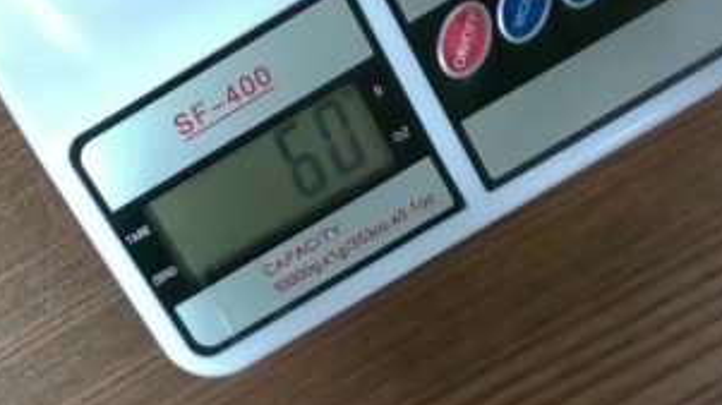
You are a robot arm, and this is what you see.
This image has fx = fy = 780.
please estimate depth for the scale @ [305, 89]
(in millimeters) 162
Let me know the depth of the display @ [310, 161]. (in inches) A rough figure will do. 6
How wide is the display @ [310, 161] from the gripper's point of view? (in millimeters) 21
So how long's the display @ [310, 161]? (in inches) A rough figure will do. 2
